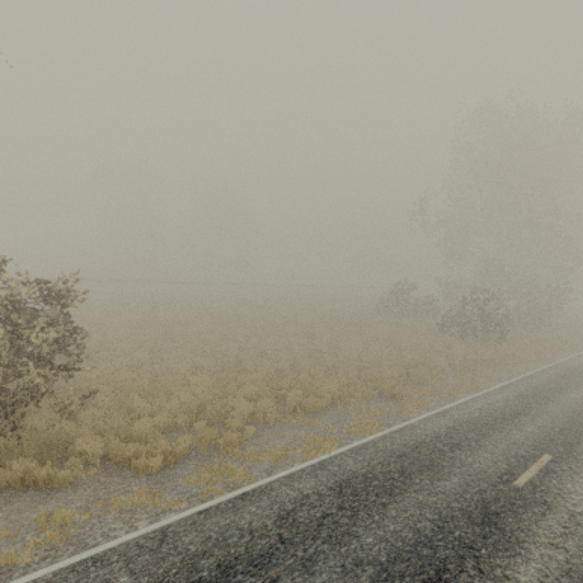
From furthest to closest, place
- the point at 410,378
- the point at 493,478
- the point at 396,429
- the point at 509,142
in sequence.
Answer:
the point at 509,142, the point at 410,378, the point at 396,429, the point at 493,478

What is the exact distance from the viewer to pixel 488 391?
16.0 m

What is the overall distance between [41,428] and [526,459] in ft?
34.4

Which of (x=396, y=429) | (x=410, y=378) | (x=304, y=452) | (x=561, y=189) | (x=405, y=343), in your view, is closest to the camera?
(x=304, y=452)

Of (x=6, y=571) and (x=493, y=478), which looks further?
(x=493, y=478)

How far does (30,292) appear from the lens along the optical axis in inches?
427

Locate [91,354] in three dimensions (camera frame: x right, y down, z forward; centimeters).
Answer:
(-695, 238, 1825)

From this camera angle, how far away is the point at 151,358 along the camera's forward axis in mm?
19080

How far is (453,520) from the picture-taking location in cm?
722

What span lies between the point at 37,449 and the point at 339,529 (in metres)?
6.31

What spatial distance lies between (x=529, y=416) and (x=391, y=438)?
498 centimetres

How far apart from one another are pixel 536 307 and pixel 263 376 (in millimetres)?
28296

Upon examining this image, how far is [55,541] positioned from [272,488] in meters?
3.31

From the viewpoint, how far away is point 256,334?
83.0 ft

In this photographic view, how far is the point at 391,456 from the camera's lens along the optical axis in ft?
32.5

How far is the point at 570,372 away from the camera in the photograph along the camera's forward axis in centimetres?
1989

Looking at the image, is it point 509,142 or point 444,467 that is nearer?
point 444,467

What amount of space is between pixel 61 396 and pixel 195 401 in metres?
3.26

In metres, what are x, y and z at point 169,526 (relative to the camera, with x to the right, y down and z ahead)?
(-1.81, 3.57, 7.21)

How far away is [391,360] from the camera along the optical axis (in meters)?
20.8

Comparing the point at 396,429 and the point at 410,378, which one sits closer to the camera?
the point at 396,429
